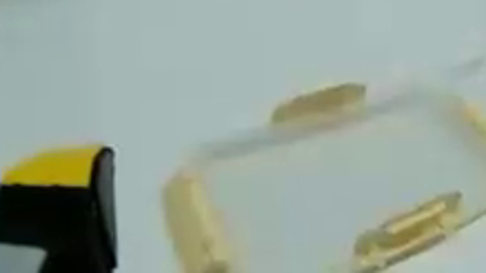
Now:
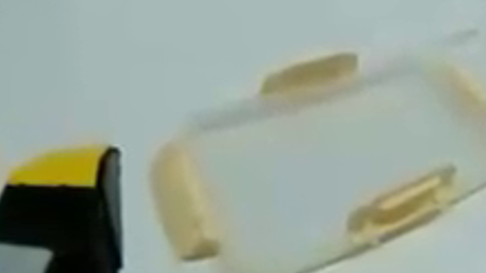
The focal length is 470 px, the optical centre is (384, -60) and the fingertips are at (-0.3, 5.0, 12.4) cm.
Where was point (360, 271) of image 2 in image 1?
out of view
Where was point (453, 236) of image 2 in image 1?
[459, 259]
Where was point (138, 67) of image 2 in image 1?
[149, 94]
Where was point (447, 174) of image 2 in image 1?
[452, 199]
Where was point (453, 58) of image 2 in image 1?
[461, 88]
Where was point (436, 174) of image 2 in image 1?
[441, 199]
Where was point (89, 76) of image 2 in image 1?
[100, 101]
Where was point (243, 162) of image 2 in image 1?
[252, 188]
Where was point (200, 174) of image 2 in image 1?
[210, 199]
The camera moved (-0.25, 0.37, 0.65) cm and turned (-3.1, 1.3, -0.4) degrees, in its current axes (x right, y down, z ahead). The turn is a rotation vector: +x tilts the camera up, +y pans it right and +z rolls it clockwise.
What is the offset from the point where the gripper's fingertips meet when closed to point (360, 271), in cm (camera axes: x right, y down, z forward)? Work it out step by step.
In image 1: out of view, so can't triangulate
Depth ≈ 17.5 cm
Right of the camera ≈ -1.1 cm
Down from the camera ≈ 15.1 cm
Offset = (right, down, depth) − fingertips = (-1.1, 15.1, 17.5) − (-0.3, 5.0, 12.4) = (-0.8, 10.1, 5.1) cm
Would closing now pinch that exact spot? no
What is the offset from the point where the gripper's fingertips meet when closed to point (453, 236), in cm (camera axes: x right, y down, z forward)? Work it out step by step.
In image 1: (459, 259)
Lens distortion: too large to triangulate
Depth ≈ 19.8 cm
Right of the camera ≈ 3.5 cm
Down from the camera ≈ 14.7 cm
Offset = (right, down, depth) − fingertips = (3.5, 14.7, 19.8) − (-0.3, 5.0, 12.4) = (3.8, 9.7, 7.4) cm
Would closing now pinch that exact spot? no
